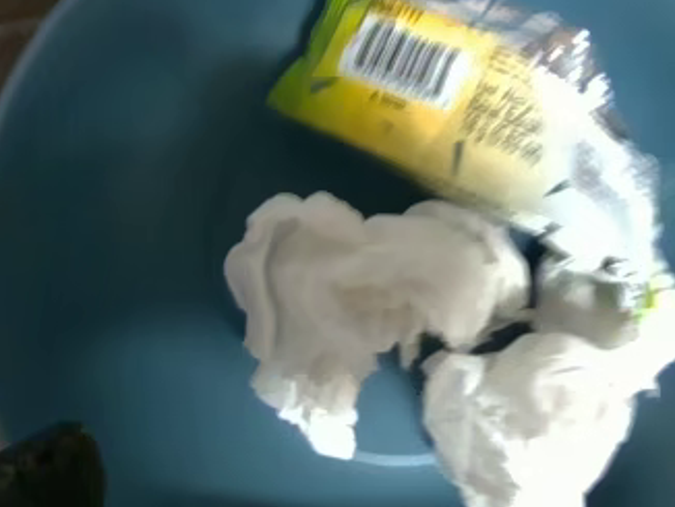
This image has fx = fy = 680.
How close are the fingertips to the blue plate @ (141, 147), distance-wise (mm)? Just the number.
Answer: 123
